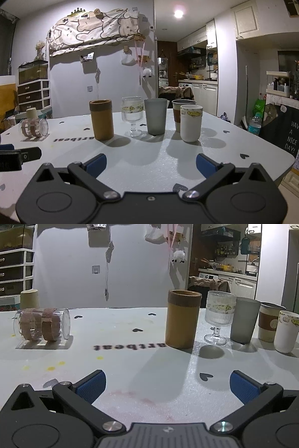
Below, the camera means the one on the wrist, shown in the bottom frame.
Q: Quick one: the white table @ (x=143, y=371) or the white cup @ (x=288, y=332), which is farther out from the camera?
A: the white cup
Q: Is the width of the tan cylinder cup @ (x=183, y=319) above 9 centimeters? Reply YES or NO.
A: NO
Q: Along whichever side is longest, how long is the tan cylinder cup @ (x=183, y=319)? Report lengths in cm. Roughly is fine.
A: 14 centimeters
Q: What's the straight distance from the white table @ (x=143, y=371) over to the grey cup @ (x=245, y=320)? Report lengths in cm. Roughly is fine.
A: 29 centimeters
